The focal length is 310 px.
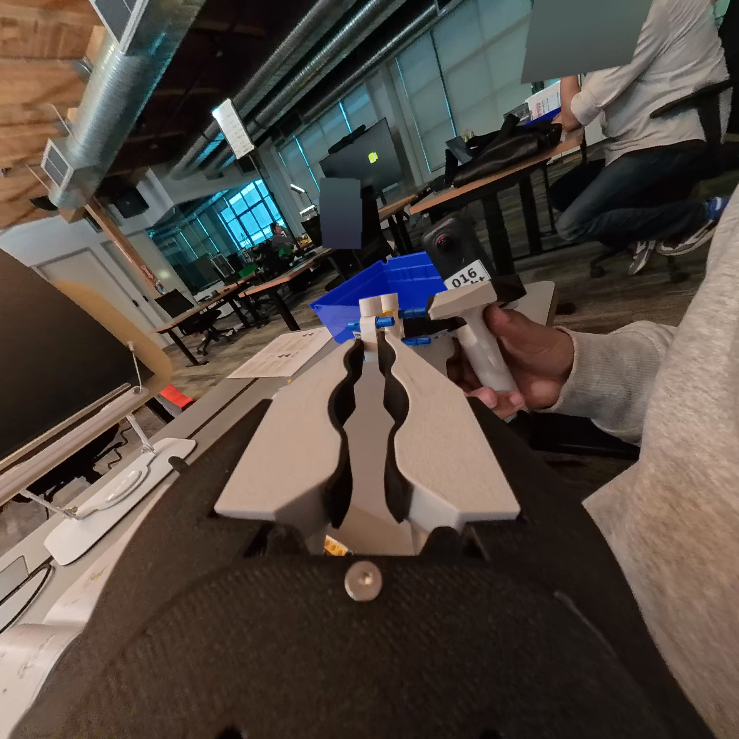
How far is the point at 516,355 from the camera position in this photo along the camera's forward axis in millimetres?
265

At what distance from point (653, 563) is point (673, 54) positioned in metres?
1.91

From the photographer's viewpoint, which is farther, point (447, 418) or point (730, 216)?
point (730, 216)

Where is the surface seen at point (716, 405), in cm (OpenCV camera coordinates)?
(16.7, 1.8, 14.9)

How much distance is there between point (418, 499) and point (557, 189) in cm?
225.5

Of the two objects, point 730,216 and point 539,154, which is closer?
point 730,216

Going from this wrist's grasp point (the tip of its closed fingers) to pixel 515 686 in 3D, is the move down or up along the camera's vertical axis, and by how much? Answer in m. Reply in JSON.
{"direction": "down", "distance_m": 0.055}

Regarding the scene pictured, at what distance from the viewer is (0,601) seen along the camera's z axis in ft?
1.36

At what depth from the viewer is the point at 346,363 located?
11.2 cm

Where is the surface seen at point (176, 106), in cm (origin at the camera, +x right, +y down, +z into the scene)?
(-275.1, -373.7, 441.0)

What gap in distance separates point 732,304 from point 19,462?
2.202ft

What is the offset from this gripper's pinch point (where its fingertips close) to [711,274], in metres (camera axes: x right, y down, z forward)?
(0.203, -0.042, 0.031)

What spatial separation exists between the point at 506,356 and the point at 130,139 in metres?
6.57

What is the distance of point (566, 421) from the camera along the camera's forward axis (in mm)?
335

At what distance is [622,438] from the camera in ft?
0.95

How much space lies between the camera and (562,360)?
27.1 cm

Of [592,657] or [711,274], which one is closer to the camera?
[592,657]

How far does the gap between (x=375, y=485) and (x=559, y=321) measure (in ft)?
5.69

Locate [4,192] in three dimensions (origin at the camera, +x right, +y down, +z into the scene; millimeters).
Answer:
(-5532, -2683, 4693)

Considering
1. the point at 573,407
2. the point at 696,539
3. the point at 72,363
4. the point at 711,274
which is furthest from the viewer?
the point at 72,363

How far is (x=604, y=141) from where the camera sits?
4.899 feet

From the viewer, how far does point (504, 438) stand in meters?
0.08

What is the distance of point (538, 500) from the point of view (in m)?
0.07

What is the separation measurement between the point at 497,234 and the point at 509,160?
14.07 inches

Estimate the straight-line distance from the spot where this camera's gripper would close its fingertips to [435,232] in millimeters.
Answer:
189

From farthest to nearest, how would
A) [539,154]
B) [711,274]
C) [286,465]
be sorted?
[539,154]
[711,274]
[286,465]

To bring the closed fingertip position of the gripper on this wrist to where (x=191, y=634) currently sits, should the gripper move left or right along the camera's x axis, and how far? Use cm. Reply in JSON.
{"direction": "left", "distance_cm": 2.5}
